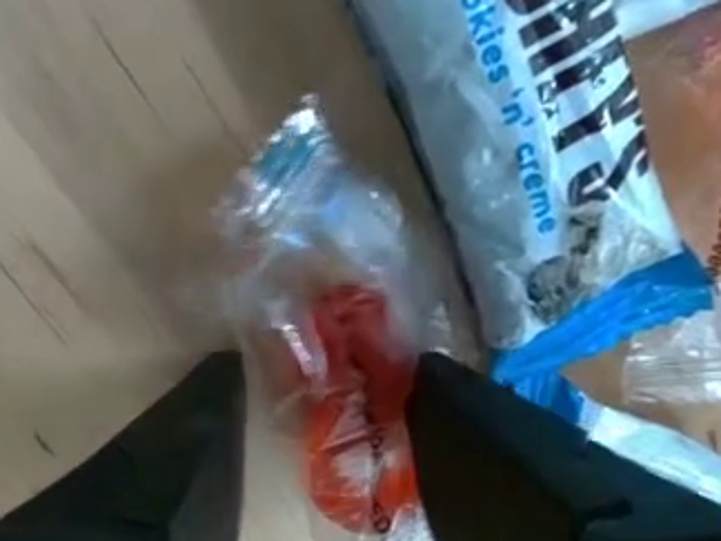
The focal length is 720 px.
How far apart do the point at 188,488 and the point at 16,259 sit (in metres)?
0.04

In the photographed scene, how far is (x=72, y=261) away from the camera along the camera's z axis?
8.8 cm

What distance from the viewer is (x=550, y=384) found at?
107 millimetres

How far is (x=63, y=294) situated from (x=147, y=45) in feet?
0.11

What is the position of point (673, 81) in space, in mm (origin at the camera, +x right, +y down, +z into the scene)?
(39, -24, 96)

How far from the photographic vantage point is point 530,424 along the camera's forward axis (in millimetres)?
81

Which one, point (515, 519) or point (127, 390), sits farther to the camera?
point (127, 390)

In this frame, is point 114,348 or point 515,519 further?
point 114,348

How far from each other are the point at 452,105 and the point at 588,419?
0.06 meters

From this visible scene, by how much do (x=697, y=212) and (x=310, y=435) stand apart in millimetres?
63

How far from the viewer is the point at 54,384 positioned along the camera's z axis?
0.310 feet

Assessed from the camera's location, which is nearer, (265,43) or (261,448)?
(265,43)

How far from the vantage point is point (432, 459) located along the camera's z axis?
3.70 inches

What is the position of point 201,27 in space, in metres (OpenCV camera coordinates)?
(-0.018, -0.028, 0.081)

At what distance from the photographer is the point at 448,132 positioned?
0.08m

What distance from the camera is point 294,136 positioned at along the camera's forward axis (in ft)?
0.29

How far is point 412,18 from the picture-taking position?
0.08 metres

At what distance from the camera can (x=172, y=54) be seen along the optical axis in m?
0.08

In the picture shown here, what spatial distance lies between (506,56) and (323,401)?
5.4cm

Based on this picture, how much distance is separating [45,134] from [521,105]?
5.4cm

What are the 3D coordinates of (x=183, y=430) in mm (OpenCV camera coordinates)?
(-19, 17, 75)

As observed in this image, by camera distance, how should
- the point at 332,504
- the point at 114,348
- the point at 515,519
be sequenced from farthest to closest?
1. the point at 332,504
2. the point at 114,348
3. the point at 515,519

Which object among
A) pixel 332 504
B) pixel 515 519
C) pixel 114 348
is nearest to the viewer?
pixel 515 519
